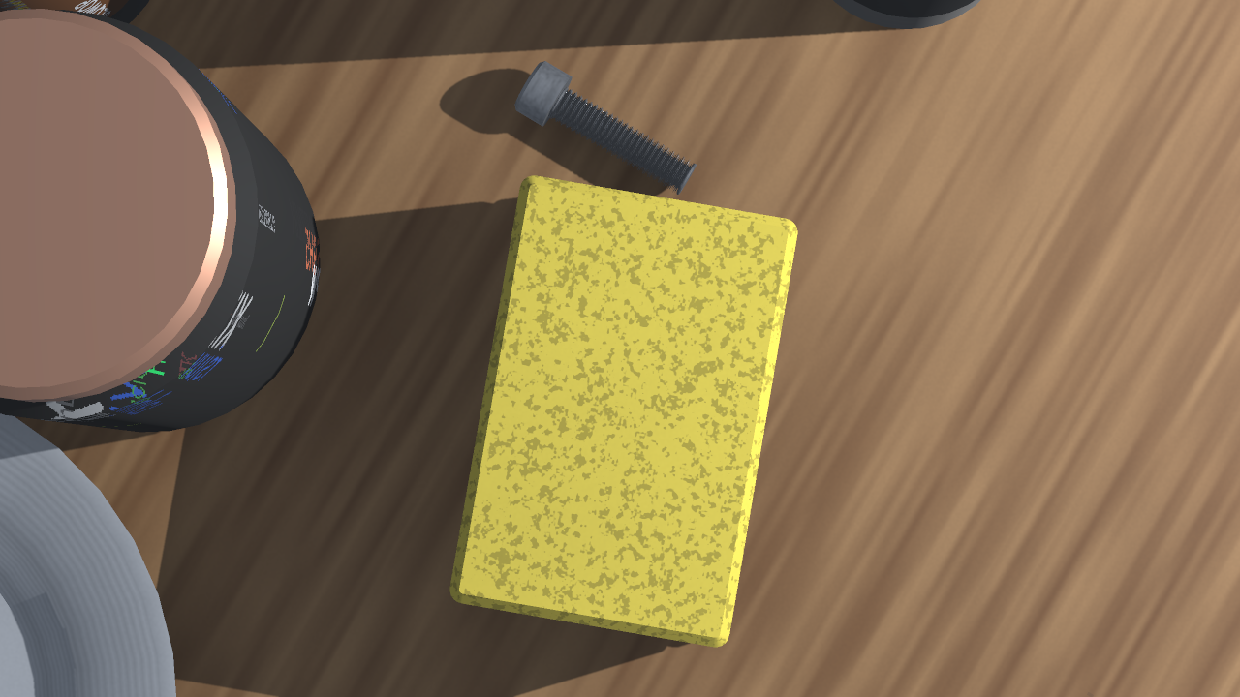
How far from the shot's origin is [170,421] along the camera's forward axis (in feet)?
1.86

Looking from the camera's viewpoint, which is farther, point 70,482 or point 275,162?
point 70,482

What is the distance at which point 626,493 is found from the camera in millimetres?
565

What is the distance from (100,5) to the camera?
0.58 m

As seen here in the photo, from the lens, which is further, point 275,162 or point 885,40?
point 885,40

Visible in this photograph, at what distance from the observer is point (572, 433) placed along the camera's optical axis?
566mm

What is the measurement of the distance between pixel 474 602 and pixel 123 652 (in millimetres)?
80

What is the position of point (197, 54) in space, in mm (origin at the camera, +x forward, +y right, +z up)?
(610, -92, 64)

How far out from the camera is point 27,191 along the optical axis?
47.8 cm

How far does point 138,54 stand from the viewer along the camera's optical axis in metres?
0.48

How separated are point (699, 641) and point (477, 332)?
0.09 m

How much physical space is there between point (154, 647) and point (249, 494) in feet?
0.13

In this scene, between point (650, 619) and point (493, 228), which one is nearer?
point (650, 619)

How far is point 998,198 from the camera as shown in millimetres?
609

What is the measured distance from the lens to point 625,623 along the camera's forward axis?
22.21 inches

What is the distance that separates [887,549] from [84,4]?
0.670 feet

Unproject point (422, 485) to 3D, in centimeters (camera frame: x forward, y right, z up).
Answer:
(60.5, -4.2, -3.0)

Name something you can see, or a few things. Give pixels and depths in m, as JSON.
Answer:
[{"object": "sponge", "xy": [624, 411], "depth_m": 0.566}]
